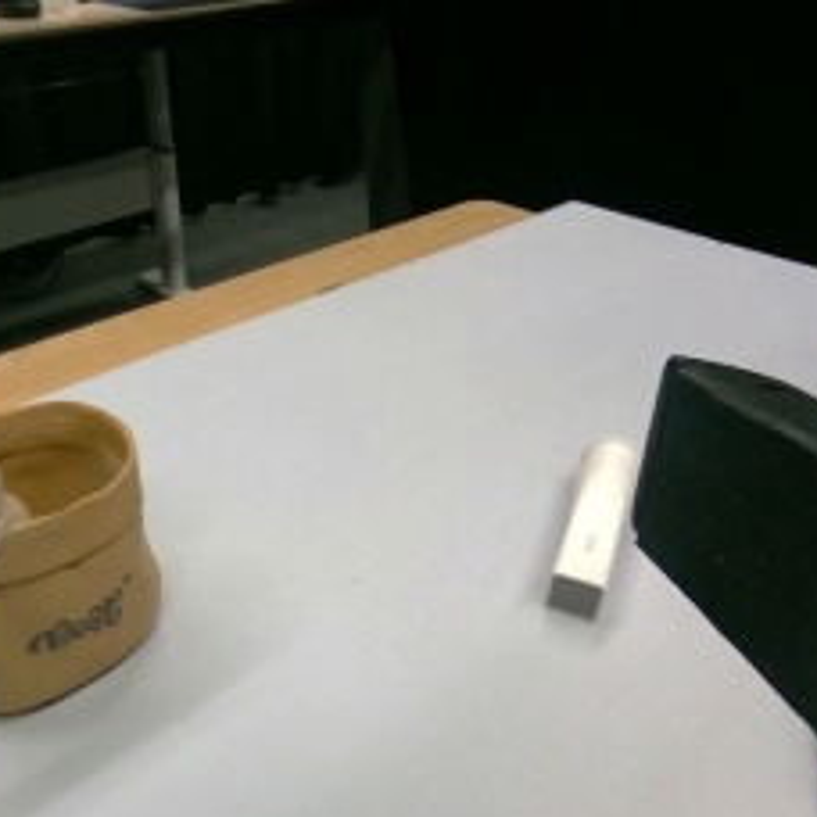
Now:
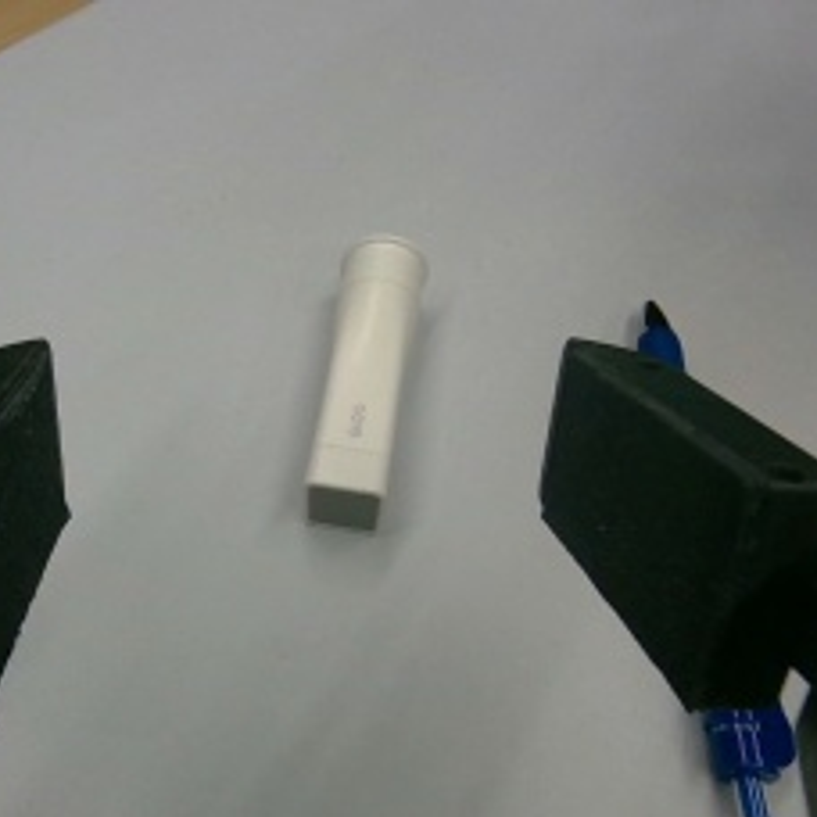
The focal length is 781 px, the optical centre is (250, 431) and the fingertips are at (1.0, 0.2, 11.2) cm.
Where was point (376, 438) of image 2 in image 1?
[602, 555]
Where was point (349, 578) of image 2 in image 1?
[573, 644]
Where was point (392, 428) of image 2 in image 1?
[614, 552]
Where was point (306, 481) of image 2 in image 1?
[551, 573]
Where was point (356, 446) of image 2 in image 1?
[588, 558]
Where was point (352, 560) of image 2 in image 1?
[574, 636]
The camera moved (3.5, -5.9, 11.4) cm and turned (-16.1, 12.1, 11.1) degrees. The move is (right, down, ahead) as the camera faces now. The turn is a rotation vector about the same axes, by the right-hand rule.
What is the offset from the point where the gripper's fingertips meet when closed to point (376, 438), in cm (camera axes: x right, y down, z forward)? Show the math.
Same point in image 1: (602, 555)
Lens distortion: small
Corrected for the turn = (602, 555) rotated by (16.1, -12.1, -11.1) degrees = (415, 283)
Disparity in y = 283 - 438 = -155 px
Pixels from centre = 283 - 431 = -148 px
Depth = (focal length * move down - pixels from centre * move ahead) / disparity = (781 * (-5.9) - (-148) * 11.4) / (-155) = (-4607.9 - (-1687.2)) / (-155) = -2920.7 / (-155) = 18.8 cm
Right of the camera = (x - centre x) * depth / focal length = (376 - 250) * 18.8 / 781 = 3.0 cm
Down from the camera = (y - centre y) * depth / focal length = (438 - 431) * 18.8 / 781 = 0.2 cm
From the fingertips = (right, down, depth) - fingertips = (3.0, 0.2, 18.8) - (1.0, 0.2, 11.2) = (2.0, 0.0, 7.6) cm
Between the fingers? no
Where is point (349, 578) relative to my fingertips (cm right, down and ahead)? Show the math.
Same point in image 1: (573, 644)
Lens distortion: small
Corrected for the turn = (573, 644) rotated by (16.1, -12.1, -11.1) degrees = (399, 369)
Disparity in y = 369 - 578 = -209 px
Pixels from centre = 369 - 431 = -62 px
Depth = (focal length * move down - pixels from centre * move ahead) / disparity = (781 * (-5.9) - (-62) * 11.4) / (-209) = (-4607.9 - (-706.8)) / (-209) = -3901.1 / (-209) = 18.7 cm
Right of the camera = (x - centre x) * depth / focal length = (349 - 250) * 18.7 / 781 = 2.4 cm
Down from the camera = (y - centre y) * depth / focal length = (578 - 431) * 18.7 / 781 = 3.5 cm
From the fingertips = (right, down, depth) - fingertips = (2.4, 3.5, 18.7) - (1.0, 0.2, 11.2) = (1.4, 3.3, 7.5) cm
Between the fingers? no
